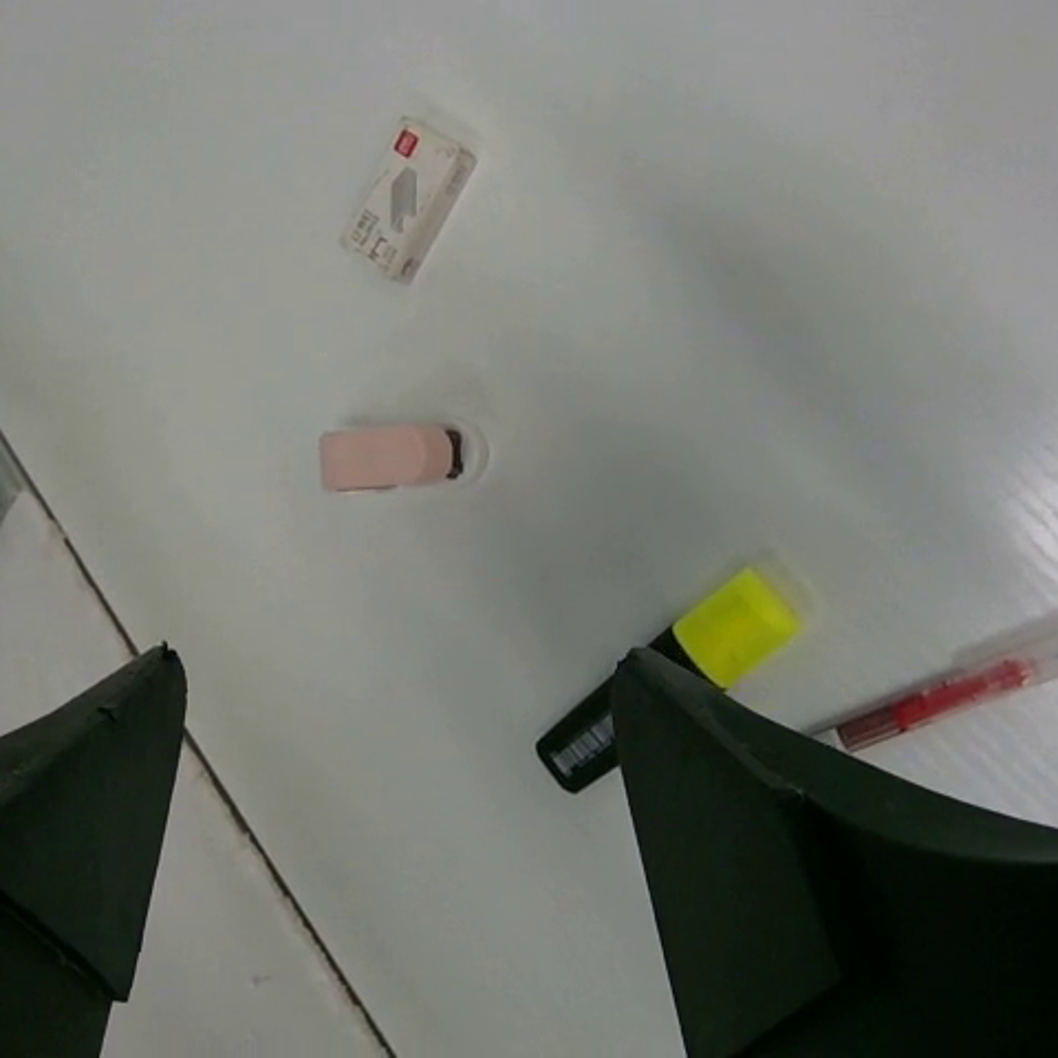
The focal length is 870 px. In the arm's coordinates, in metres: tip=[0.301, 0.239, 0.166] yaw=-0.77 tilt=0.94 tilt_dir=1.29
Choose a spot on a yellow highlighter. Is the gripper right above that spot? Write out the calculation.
Yellow highlighter: at (743, 622)
Spot straight below the gripper: (681, 571)
Error right in the picture ≈ 0.022 m
Error up in the picture ≈ -0.014 m
Picture right, in the arm's axes = (cos(yaw), sin(yaw)) = (cos(-0.77), sin(-0.77)) = (0.718, -0.696)
Picture up, in the arm's axes = (-sin(yaw), cos(yaw)) = (0.696, 0.718)
Move = error right × picture right + error up × picture up = 0.022 × (0.718, -0.696) + (-0.014) × (0.696, 0.718) = (0.006, -0.025) m
New position = tip + move = (0.301, 0.239) + (0.006, -0.025) = (0.307, 0.214) m
Length of the move = √(0.006² + (-0.025)²) = 0.026 m
Lined up (within 0.02 m)? 0.026 ≥ 0.02, so no
